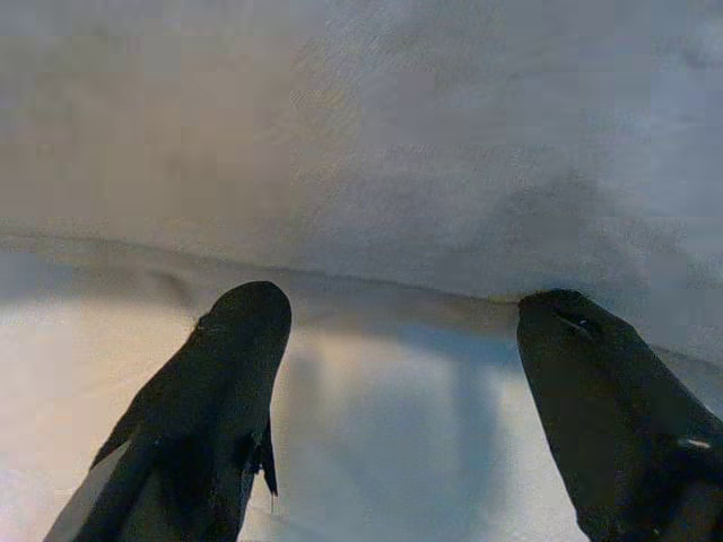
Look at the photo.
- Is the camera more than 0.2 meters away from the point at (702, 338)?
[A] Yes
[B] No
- B
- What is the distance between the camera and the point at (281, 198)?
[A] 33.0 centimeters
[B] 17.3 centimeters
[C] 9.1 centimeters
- C
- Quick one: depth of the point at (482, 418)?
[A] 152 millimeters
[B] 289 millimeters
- A
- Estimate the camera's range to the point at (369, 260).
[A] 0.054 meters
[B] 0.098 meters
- B
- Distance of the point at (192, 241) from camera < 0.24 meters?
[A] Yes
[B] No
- A
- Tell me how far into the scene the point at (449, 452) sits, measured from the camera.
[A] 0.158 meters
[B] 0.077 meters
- A
